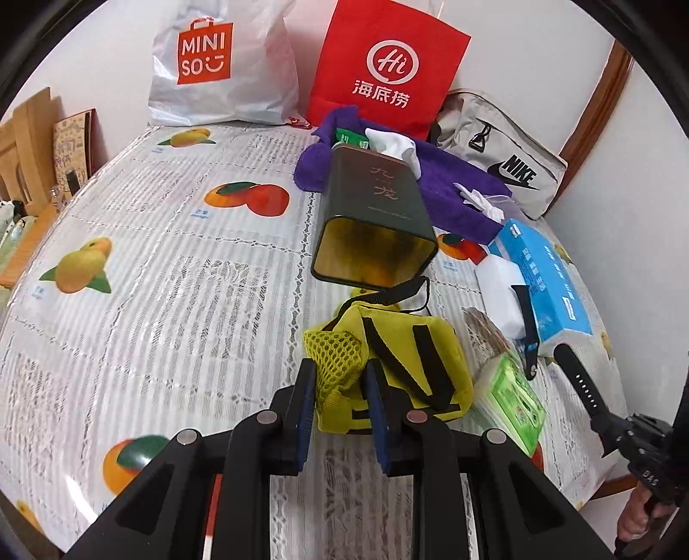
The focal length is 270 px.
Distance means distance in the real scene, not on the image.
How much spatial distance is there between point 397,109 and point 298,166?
0.268 m

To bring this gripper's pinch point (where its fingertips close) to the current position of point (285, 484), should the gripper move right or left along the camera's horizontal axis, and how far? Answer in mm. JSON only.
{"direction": "left", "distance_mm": 29}

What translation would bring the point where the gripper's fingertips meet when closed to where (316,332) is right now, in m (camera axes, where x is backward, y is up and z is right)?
(0.000, 0.018, -0.011)

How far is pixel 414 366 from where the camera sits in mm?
138

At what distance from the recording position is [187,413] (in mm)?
120

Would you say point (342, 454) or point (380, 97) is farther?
point (380, 97)

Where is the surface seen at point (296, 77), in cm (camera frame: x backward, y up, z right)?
(-31.3, 36.1, -7.1)

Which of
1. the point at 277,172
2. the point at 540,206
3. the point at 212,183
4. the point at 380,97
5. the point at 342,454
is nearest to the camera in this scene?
the point at 342,454

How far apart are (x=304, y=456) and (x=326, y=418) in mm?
39

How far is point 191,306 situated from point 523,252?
32.2cm

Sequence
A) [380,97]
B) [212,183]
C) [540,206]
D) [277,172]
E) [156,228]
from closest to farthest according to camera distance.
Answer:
[156,228] < [212,183] < [277,172] < [380,97] < [540,206]

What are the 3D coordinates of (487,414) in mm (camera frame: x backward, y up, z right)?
(-148, -79, 100)

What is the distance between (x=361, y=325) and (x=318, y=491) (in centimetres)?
9.5

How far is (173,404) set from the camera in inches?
4.69

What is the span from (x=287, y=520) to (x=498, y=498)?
112 mm

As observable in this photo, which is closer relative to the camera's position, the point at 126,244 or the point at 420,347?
the point at 420,347

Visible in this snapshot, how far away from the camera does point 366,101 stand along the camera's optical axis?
0.357 m

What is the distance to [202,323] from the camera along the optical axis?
0.153 meters

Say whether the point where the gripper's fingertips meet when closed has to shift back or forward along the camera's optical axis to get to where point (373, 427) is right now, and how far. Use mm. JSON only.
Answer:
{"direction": "back", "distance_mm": 42}

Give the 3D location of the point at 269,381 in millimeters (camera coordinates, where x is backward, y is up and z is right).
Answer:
(-145, -48, -41)

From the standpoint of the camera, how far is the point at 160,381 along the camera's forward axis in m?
0.123

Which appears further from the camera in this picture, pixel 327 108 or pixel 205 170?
pixel 327 108

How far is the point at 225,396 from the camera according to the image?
0.132m

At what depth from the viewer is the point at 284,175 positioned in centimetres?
26.9

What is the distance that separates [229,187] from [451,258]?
0.246 meters

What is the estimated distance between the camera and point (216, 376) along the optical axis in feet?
0.450

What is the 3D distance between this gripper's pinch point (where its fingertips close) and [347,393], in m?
0.016
